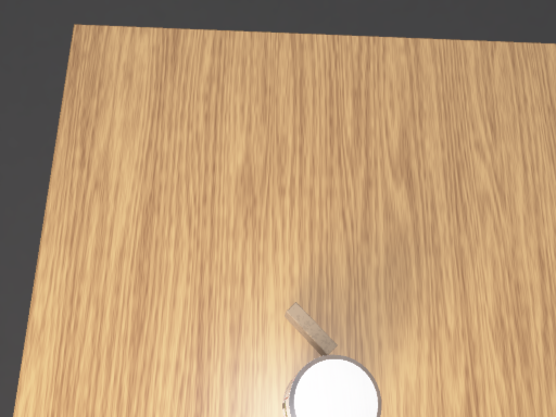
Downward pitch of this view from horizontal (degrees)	70
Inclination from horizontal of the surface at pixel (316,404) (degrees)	0
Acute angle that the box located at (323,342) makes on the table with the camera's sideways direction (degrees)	46
